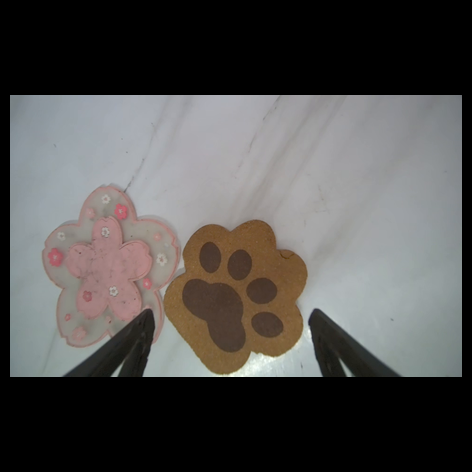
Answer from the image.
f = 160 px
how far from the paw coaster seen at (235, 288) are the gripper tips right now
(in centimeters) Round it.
4
